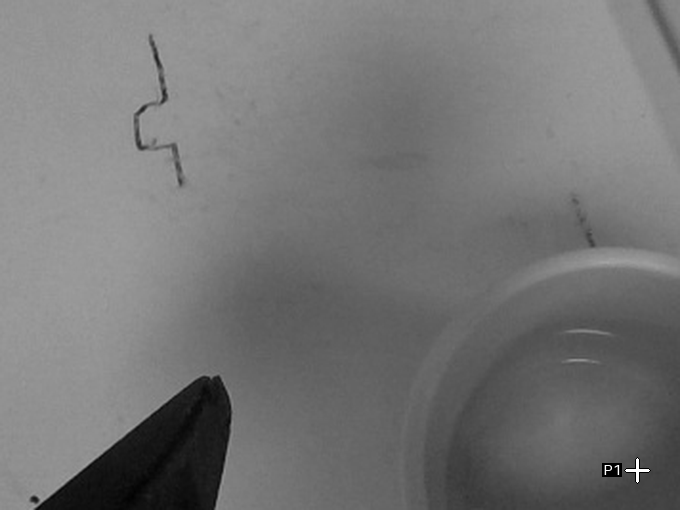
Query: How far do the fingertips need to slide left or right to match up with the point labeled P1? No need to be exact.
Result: My estimate is 5 cm to the right.
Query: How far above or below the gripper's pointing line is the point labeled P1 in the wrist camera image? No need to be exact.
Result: 11 cm down.
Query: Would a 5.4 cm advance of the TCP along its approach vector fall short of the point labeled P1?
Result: yes
